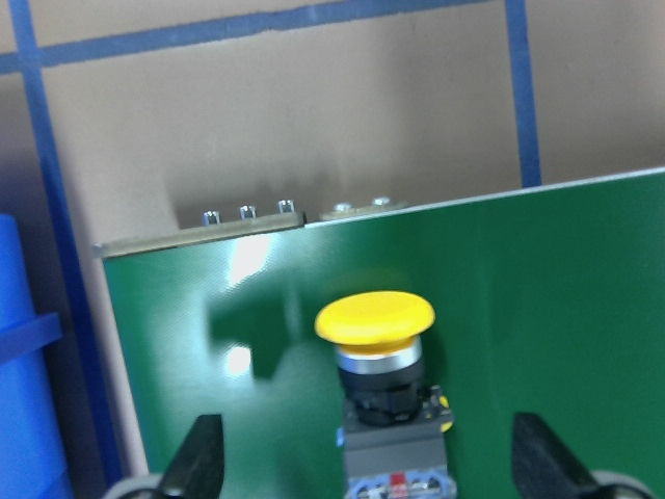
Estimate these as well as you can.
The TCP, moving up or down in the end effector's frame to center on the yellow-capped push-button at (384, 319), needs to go 3 cm up.
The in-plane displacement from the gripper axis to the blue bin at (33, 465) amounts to 16 cm left and 5 cm down.
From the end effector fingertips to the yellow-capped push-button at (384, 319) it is 3 cm.
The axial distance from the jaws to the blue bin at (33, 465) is 6 cm.
